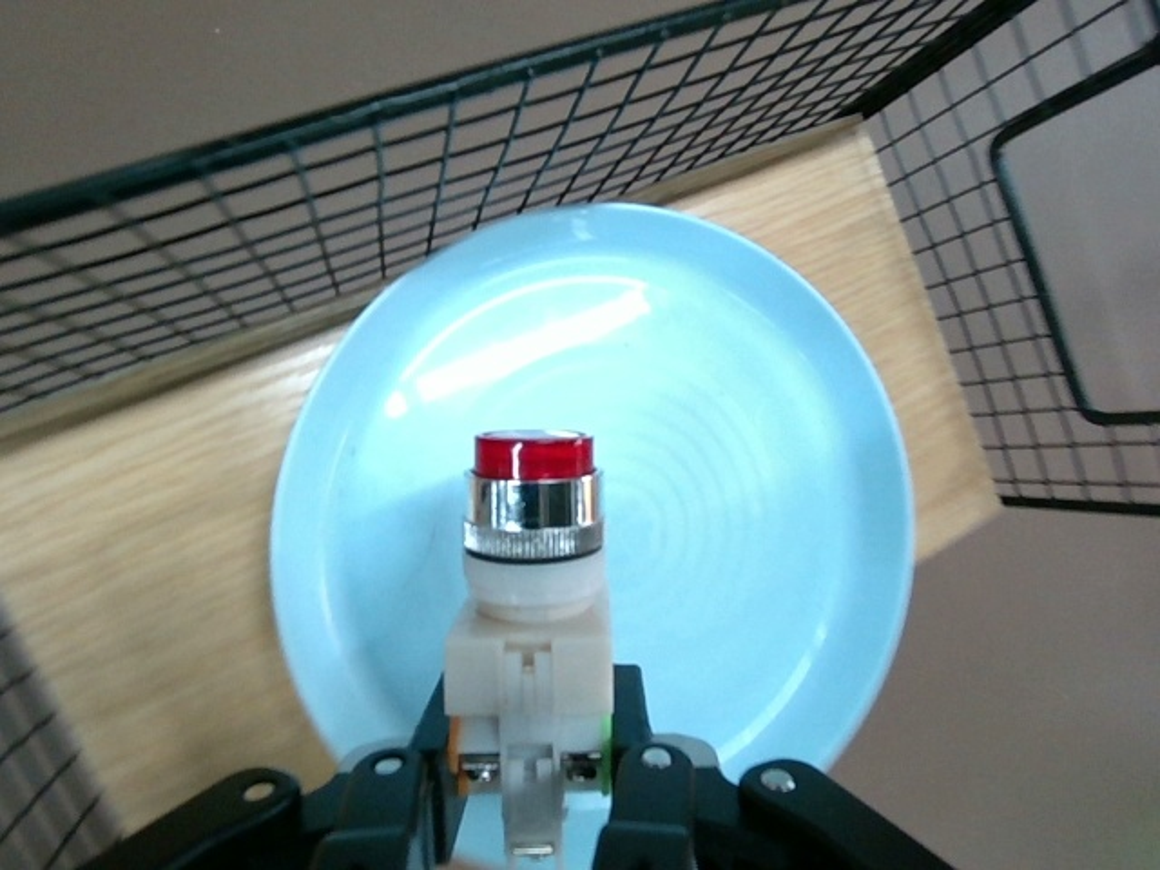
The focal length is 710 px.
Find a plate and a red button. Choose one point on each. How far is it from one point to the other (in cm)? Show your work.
Plate: pixel (638, 327), depth ≈ 20.5 cm
Red button: pixel (526, 454), depth ≈ 12.4 cm
Gap across the image ≈ 4.4 cm
Depth gap = 20.5 − 12.4 = 8.1 cm
Straight-line distance = √(gap across the image² + depth gap²) = √(4.4² + 8.1²) = 9.2 cm
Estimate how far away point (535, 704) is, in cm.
12.1
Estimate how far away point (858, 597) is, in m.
0.216
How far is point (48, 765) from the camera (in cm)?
17.1
